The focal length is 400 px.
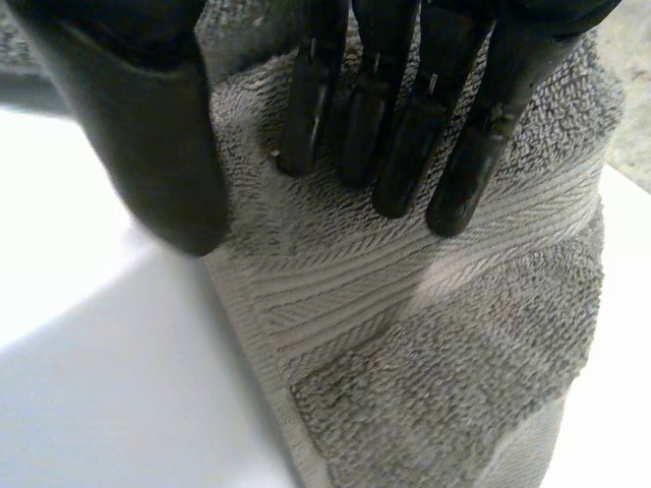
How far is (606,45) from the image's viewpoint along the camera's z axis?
1.725ft

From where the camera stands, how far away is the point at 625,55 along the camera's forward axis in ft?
1.710
